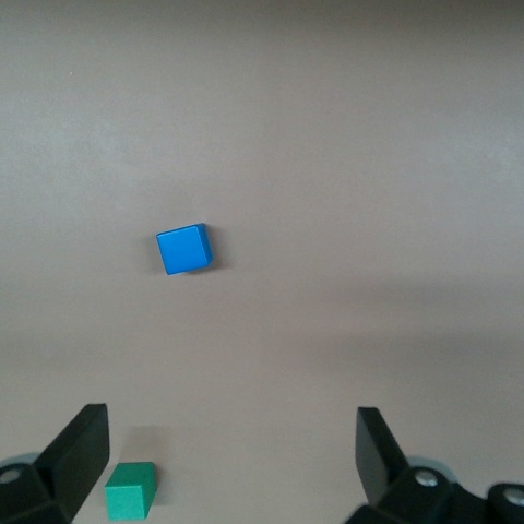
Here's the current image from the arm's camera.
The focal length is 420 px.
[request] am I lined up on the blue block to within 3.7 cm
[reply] Nope.
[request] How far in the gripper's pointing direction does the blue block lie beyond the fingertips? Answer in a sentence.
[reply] Along the tool axis, the blue block sits beyond the tool tip by 32.7 cm.
